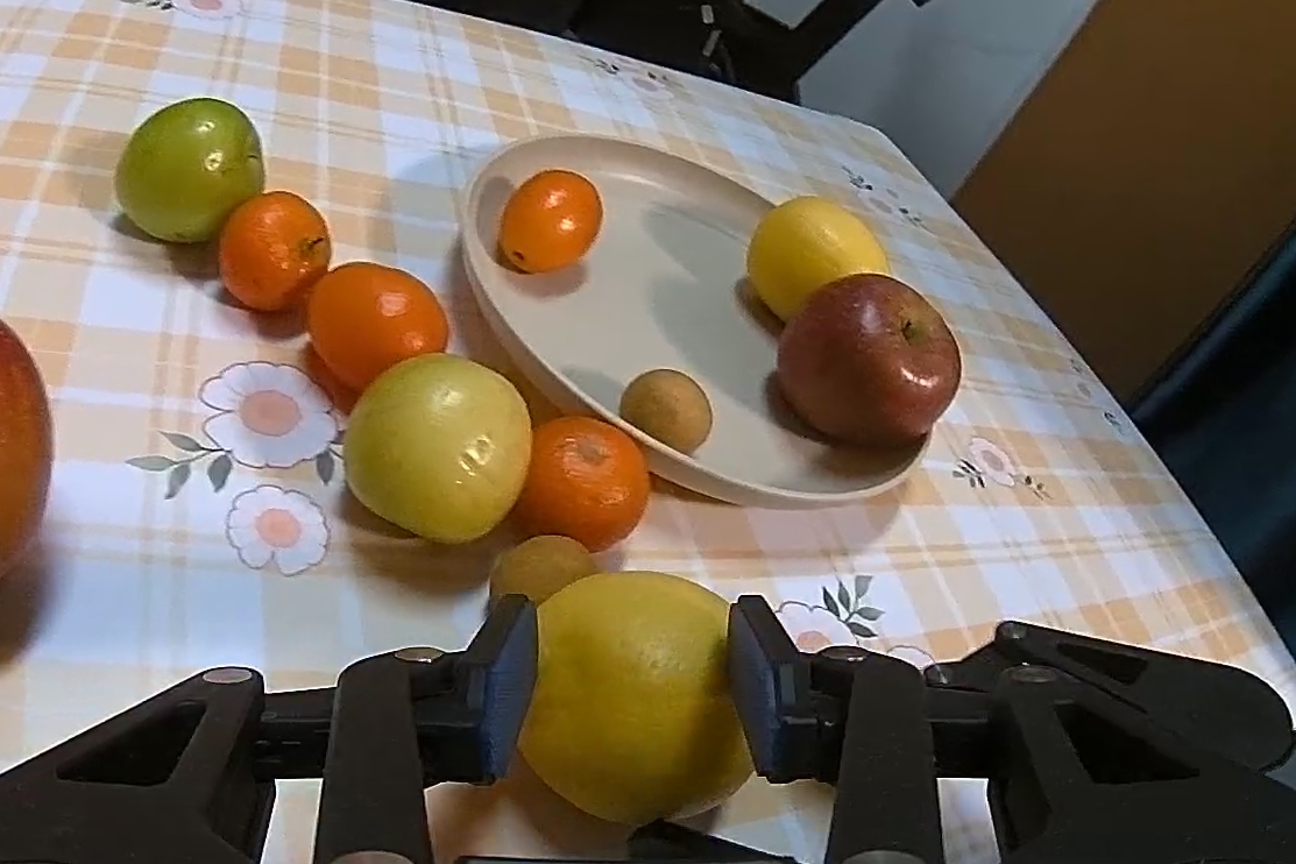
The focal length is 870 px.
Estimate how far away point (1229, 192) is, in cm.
72.4
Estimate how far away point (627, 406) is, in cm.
26.3
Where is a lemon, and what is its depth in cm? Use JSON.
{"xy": [635, 734], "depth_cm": 14.0}
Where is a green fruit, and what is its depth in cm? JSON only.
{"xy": [189, 167], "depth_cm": 22.4}
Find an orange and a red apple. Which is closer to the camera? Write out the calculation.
Orange: at (589, 482), depth ~ 22.1 cm
Red apple: at (868, 361), depth ~ 28.2 cm
Comparison: 22.1 < 28.2
Closer to the camera: orange
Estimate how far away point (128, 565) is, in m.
0.175
